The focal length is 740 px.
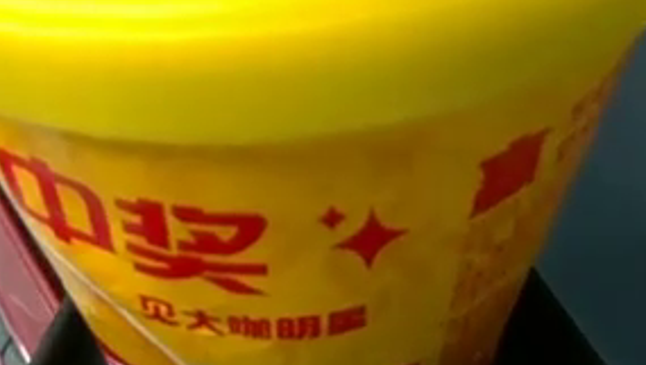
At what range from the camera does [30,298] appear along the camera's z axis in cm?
26.5

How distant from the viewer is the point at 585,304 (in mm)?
274

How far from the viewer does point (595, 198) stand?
0.995 feet

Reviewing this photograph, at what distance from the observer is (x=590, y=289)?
0.911ft
